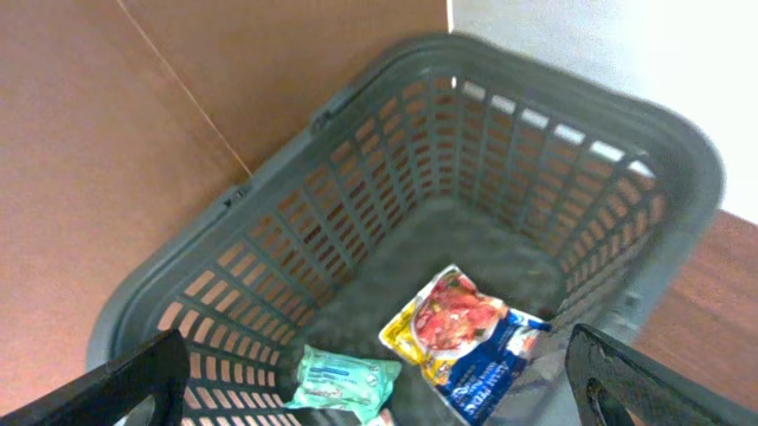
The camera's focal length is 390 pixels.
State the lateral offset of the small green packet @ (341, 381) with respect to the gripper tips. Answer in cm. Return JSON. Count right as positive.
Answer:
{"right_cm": -4.3}
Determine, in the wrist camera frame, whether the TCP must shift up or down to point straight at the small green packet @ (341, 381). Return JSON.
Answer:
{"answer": "down"}
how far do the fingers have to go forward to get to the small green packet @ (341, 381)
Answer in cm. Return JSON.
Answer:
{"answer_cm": 23.8}
